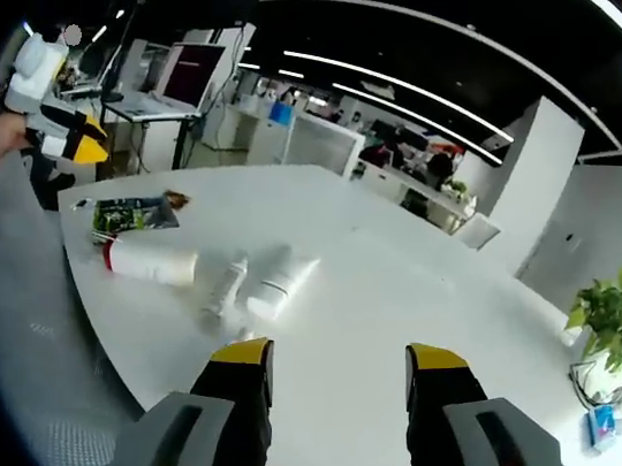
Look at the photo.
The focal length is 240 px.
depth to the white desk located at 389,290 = 43.6 cm
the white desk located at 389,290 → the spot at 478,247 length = 175.3 cm
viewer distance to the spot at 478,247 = 167.8 cm
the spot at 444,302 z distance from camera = 46.3 cm
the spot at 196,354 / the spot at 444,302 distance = 48.5 cm
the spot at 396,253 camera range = 60.5 cm
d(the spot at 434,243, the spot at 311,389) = 78.2 cm
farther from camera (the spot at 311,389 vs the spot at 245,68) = the spot at 245,68
